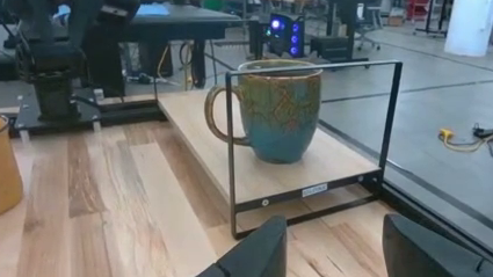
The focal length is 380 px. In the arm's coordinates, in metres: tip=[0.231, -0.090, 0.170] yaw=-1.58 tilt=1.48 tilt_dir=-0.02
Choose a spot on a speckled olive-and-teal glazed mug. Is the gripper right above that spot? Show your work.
Speckled olive-and-teal glazed mug: at (278, 96)
Spot straight below the gripper: below the picture
Error right in the picture ≈ -0.029 m
Error up in the picture ≈ 0.321 m
Picture right, in the arm's axes = (cos(yaw), sin(yaw)) = (cos(-1.58), sin(-1.58)) = (-0.009, -1.000)
Picture up, in the arm's axes = (-sin(yaw), cos(yaw)) = (1.000, -0.009)
Move = error right · picture right + error up · picture up = -0.029 · (-0.009, -1.000) + 0.321 · (1.000, -0.009) = (0.321, 0.026) m
New position = tip + move = (0.231, -0.090) + (0.321, 0.026) = (0.552, -0.064) m
Length of the move = √(0.321² + 0.026²) = 0.322 m
Lined up (within 0.02 m)? 0.322 ≥ 0.02, so no
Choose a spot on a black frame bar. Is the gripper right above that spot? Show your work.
Black frame bar: at (369, 179)
Spot straight below the gripper: below the picture
Error right in the picture ≈ 0.094 m
Error up in the picture ≈ 0.338 m
Picture right, in the arm's axes = (cos(yaw), sin(yaw)) = (cos(-1.58), sin(-1.58)) = (-0.009, -1.000)
Picture up, in the arm's axes = (-sin(yaw), cos(yaw)) = (1.000, -0.009)
Move = error right · picture right + error up · picture up = 0.094 · (-0.009, -1.000) + 0.338 · (1.000, -0.009) = (0.337, -0.097) m
New position = tip + move = (0.231, -0.090) + (0.337, -0.097) = (0.568, -0.187) m
Length of the move = √(0.337² + (-0.097)²) = 0.351 m
Lined up (within 0.02 m)? 0.351 ≥ 0.02, so no
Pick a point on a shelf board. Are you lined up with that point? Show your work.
Shelf board: at (330, 162)
Spot straight below the gripper: below the picture
Error right in the picture ≈ 0.043 m
Error up in the picture ≈ 0.355 m
Picture right, in the arm's axes = (cos(yaw), sin(yaw)) = (cos(-1.58), sin(-1.58)) = (-0.009, -1.000)
Picture up, in the arm's axes = (-sin(yaw), cos(yaw)) = (1.000, -0.009)
Move = error right · picture right + error up · picture up = 0.043 · (-0.009, -1.000) + 0.355 · (1.000, -0.009) = (0.355, -0.046) m
New position = tip + move = (0.231, -0.090) + (0.355, -0.046) = (0.586, -0.136) m
Length of the move = √(0.355² + (-0.046)²) = 0.358 m
Lined up (within 0.02 m)? 0.358 ≥ 0.02, so no
